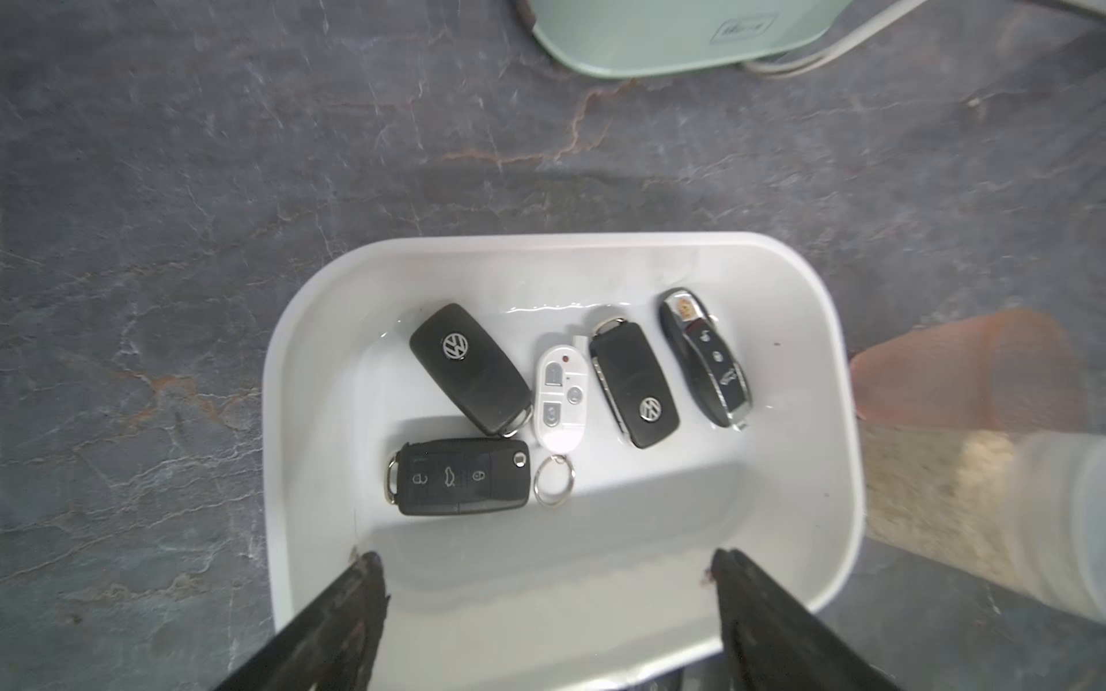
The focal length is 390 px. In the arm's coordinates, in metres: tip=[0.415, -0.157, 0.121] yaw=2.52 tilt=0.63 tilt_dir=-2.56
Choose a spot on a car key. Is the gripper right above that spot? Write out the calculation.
Car key: at (455, 349)
Going straight down, the gripper lands at: (498, 483)
Offset right in the picture: about -0.021 m
Offset up in the picture: about 0.061 m
Picture right, in the arm's axes = (cos(yaw), sin(yaw)) = (cos(2.52), sin(2.52)) = (-0.813, 0.582)
Picture up, in the arm's axes = (-sin(yaw), cos(yaw)) = (-0.582, -0.813)
Move = offset right * picture right + offset up * picture up = -0.021 * (-0.813, 0.582) + 0.061 * (-0.582, -0.813) = (-0.018, -0.062) m
Target = tip + move = (0.415, -0.157) + (-0.018, -0.062) = (0.397, -0.219) m
Distance to move = sqrt((-0.018)^2 + (-0.062)^2) = 0.065 m
Lined up (within 0.02 m)? 0.065 >= 0.02, so no
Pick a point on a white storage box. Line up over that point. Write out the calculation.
White storage box: at (570, 596)
Going straight down, the gripper lands at: (498, 483)
Offset right in the picture: about 0.038 m
Offset up in the picture: about -0.054 m
Picture right, in the arm's axes = (cos(yaw), sin(yaw)) = (cos(2.52), sin(2.52)) = (-0.813, 0.582)
Picture up, in the arm's axes = (-sin(yaw), cos(yaw)) = (-0.582, -0.813)
Move = offset right * picture right + offset up * picture up = 0.038 * (-0.813, 0.582) + (-0.054) * (-0.582, -0.813) = (0.001, 0.066) m
Target = tip + move = (0.415, -0.157) + (0.001, 0.066) = (0.416, -0.091) m
Distance to move = sqrt(0.001^2 + 0.066^2) = 0.066 m
Lined up before the move (within 0.02 m)? 0.066 >= 0.02, so no
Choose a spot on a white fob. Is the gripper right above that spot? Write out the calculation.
White fob: at (562, 394)
Going straight down, the gripper lands at: (498, 483)
Offset right in the picture: about 0.034 m
Offset up in the picture: about 0.040 m
Picture right, in the arm's axes = (cos(yaw), sin(yaw)) = (cos(2.52), sin(2.52)) = (-0.813, 0.582)
Picture up, in the arm's axes = (-sin(yaw), cos(yaw)) = (-0.582, -0.813)
Move = offset right * picture right + offset up * picture up = 0.034 * (-0.813, 0.582) + 0.040 * (-0.582, -0.813) = (-0.051, -0.013) m
Target = tip + move = (0.415, -0.157) + (-0.051, -0.013) = (0.364, -0.170) m
Distance to move = sqrt((-0.051)^2 + (-0.013)^2) = 0.053 m
Lined up (within 0.02 m)? 0.053 >= 0.02, so no
